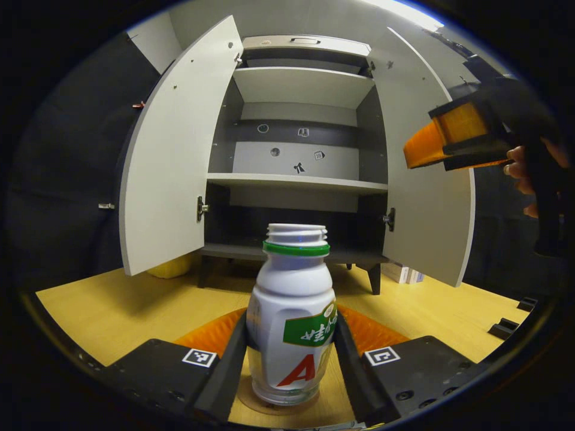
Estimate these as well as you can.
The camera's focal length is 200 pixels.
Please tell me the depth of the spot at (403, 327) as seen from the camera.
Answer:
Looks like 28.2 cm.
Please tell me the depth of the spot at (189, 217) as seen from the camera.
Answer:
Looks like 37.4 cm.
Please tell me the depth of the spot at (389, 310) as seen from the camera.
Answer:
Looks like 36.4 cm.
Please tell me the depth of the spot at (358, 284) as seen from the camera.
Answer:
Looks like 54.7 cm.
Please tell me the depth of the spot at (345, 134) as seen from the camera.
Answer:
Looks like 70.2 cm.
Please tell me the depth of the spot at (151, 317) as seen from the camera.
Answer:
Looks like 26.8 cm.
